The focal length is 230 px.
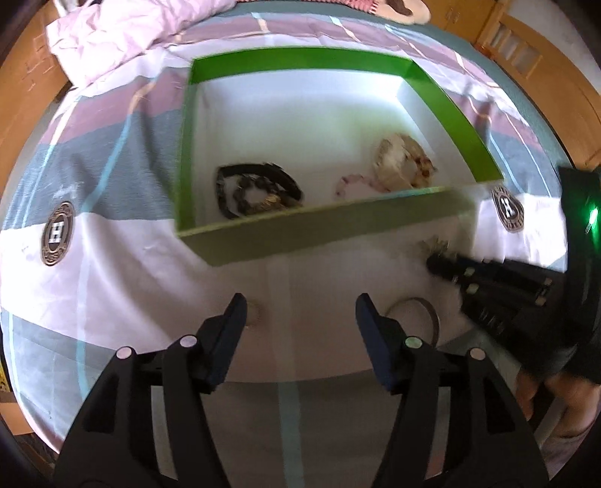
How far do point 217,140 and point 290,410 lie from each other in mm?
258

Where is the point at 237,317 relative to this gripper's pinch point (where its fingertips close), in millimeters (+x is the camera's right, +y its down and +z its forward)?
(-28, 0, -34)

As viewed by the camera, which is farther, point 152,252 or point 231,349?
point 152,252

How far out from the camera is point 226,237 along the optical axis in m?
0.12

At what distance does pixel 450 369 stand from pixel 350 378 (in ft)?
0.38

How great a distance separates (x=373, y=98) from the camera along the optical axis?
27.0 centimetres

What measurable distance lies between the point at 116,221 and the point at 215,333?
0.18 meters

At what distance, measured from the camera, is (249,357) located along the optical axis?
6.00 inches

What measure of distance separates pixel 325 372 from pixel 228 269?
0.361 ft

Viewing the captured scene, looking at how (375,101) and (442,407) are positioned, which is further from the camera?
(375,101)

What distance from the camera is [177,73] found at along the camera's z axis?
0.837 ft

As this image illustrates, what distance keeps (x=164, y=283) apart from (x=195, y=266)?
31 mm

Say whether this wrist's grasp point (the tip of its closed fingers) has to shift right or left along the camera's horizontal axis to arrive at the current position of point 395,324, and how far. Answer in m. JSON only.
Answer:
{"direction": "right", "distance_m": 0.038}

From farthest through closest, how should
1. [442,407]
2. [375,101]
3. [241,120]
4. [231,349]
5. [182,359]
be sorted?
[375,101]
[241,120]
[442,407]
[231,349]
[182,359]

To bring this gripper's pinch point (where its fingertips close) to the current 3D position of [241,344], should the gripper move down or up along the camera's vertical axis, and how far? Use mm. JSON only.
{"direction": "down", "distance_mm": 44}

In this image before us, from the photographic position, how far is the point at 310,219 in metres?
0.13

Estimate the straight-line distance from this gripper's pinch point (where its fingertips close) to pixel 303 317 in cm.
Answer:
4.4

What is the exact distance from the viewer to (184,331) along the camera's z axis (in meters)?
0.15

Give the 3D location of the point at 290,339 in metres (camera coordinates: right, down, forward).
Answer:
(-0.007, 0.075, 0.161)

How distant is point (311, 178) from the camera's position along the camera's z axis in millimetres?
211

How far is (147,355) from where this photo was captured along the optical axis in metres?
0.07

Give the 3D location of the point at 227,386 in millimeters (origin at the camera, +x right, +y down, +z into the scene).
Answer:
(-54, 110, 141)

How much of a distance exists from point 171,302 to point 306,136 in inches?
8.08

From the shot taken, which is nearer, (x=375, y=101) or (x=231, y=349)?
(x=231, y=349)

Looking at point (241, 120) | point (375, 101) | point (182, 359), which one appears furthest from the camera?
point (375, 101)

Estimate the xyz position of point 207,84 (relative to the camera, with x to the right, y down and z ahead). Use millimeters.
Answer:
(-106, -175, 203)

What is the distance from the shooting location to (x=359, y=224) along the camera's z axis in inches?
6.45
